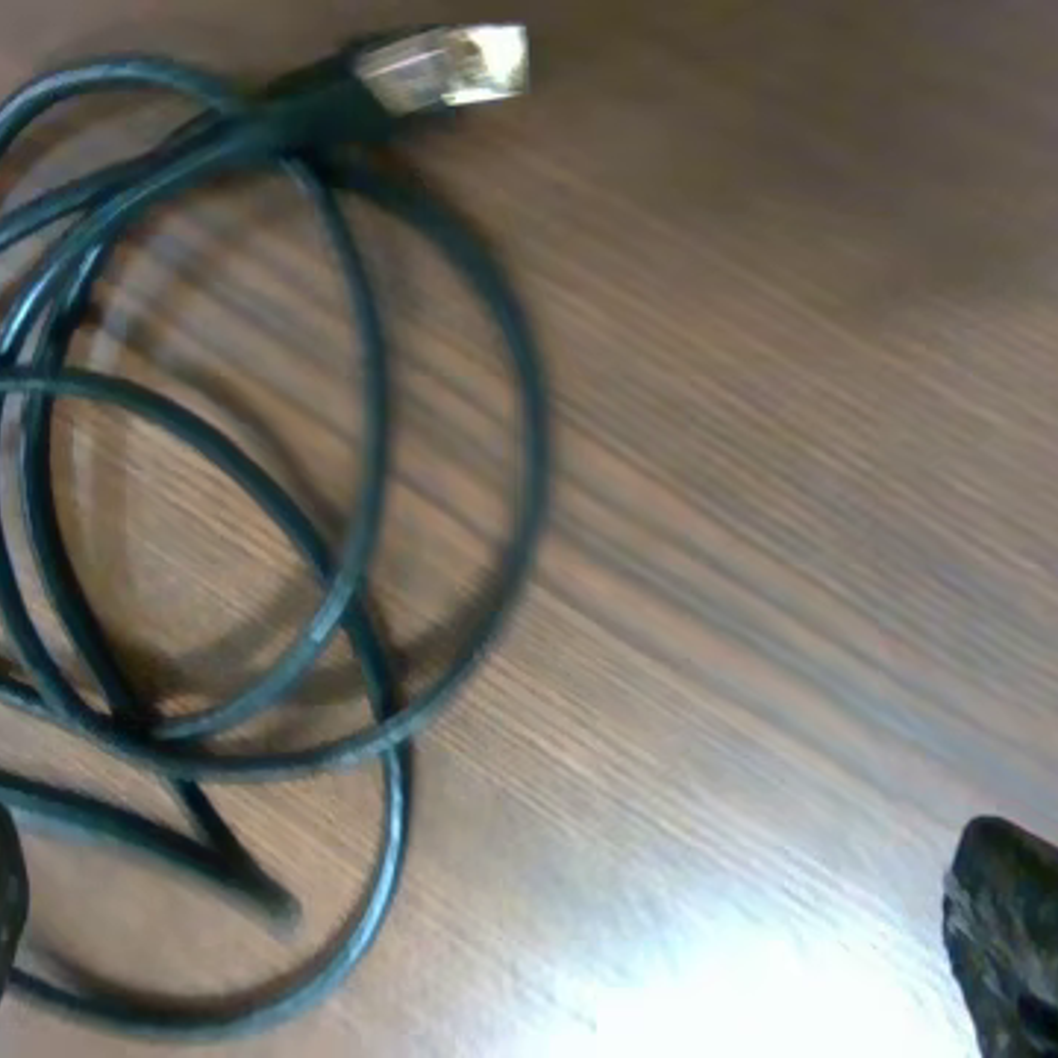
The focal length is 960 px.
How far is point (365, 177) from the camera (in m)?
0.185
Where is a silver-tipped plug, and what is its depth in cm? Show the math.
Pixel: (459, 63)
Edge pixels: (364, 79), (526, 55)
Size in pixels = √((526 - 364)² + (79 - 55)²) = 164 px
Real size ≈ 3.0 cm
Depth = focal length × real size / size in pixels = 960 × 3.0 / 164 = 17.6 cm
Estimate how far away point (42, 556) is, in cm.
20.8
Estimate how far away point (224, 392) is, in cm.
19.9
